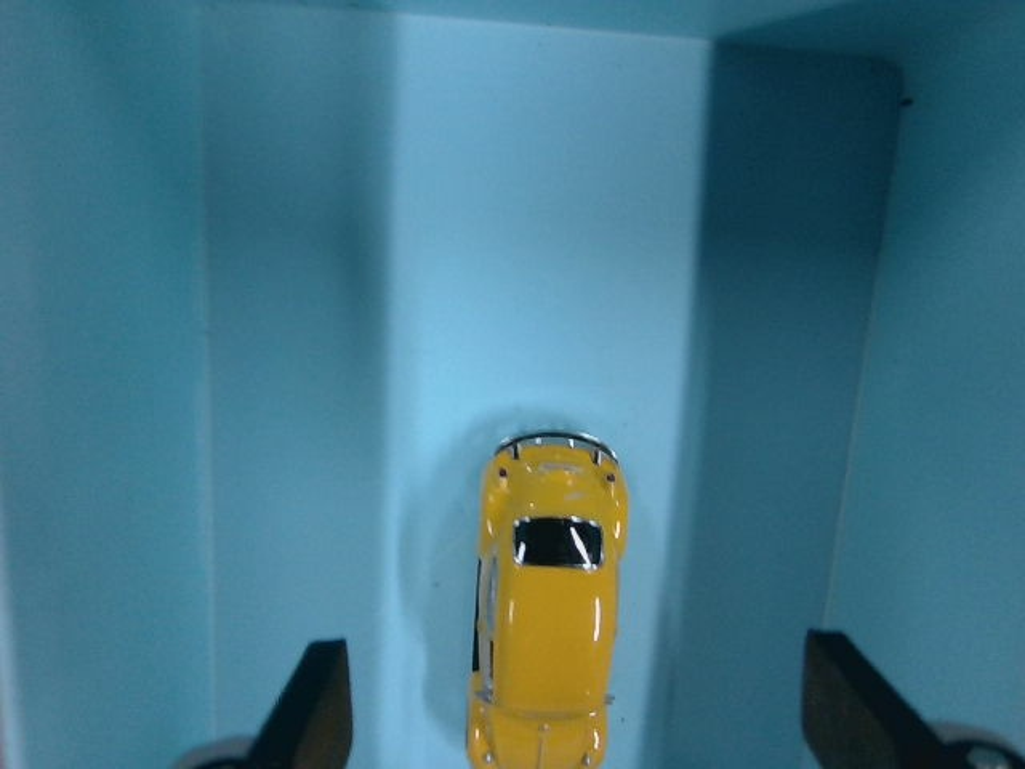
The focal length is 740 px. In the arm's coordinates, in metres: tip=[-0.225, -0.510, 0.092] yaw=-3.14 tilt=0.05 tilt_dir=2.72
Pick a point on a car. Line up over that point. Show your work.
Car: pixel (553, 497)
Going straight down, the gripper lands at: (547, 558)
Gap right in the image ~ 0.003 m
Gap up in the image ~ 0.017 m
Image right, in the arm's axes = (cos(yaw), sin(yaw)) = (cos(-3.14), sin(-3.14)) = (-1.000, -0.002)
Image up, in the arm's axes = (-sin(yaw), cos(yaw)) = (0.002, -1.000)
Move = gap right * image right + gap up * image up = 0.003 * (-1.000, -0.002) + 0.017 * (0.002, -1.000) = (-0.003, -0.017) m
Goal = tip + move = (-0.225, -0.510) + (-0.003, -0.017) = (-0.228, -0.527) m
Length of the move = sqrt((-0.003)**2 + (-0.017)**2) = 0.017 m
Lined up before the move (within 0.02 m)? 0.017 < 0.02, so yes
